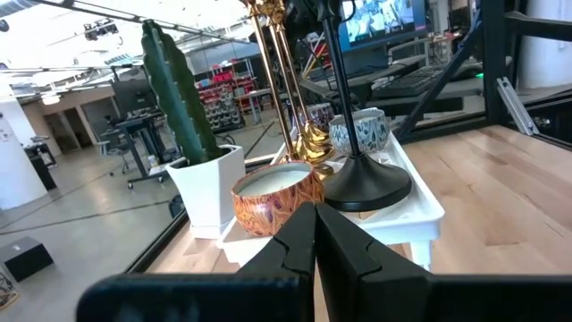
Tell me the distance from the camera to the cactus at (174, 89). The depth is 454 millimetres.
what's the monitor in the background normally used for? it's normally used for showing images or information from a computer.
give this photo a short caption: cactus and candle decor on a workshop table
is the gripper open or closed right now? the gripper is closed, with its black fingers meeting in the middle.
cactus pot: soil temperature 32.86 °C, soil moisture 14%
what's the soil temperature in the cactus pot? the soil temperature is 32.86 °C.
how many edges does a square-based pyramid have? a square-based pyramid has eight edges.
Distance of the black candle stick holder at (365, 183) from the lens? I'd say 211 millimetres.
